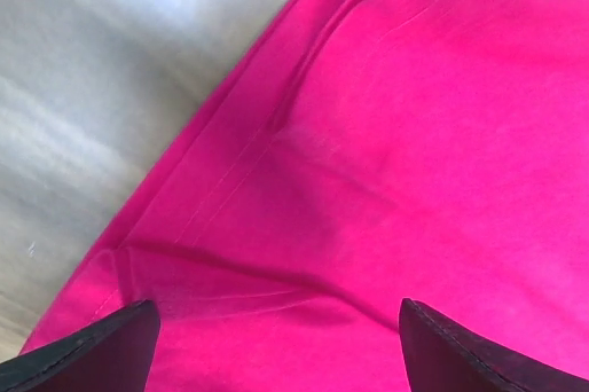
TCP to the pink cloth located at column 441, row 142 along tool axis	5.9 cm
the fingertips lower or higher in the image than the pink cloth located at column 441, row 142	lower
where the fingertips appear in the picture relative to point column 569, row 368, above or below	above
